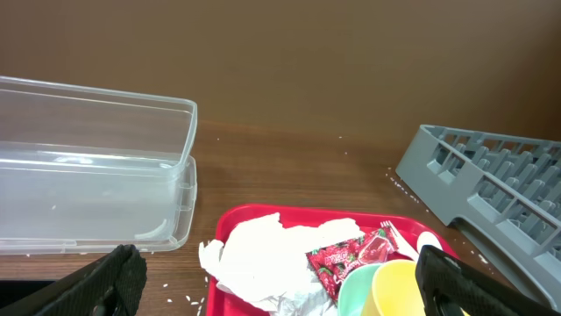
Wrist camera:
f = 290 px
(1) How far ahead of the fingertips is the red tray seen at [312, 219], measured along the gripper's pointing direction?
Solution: It's 23.1 cm.
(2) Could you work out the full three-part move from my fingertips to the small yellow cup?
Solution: The small yellow cup is 8.5 cm right, 11.3 cm down and 7.1 cm forward.
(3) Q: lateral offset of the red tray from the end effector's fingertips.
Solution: Maybe 4.2 cm right.
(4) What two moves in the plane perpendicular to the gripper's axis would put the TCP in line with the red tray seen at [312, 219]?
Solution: The in-plane displacement from the gripper axis to the red tray seen at [312, 219] amounts to 4.2 cm right and 16.4 cm down.
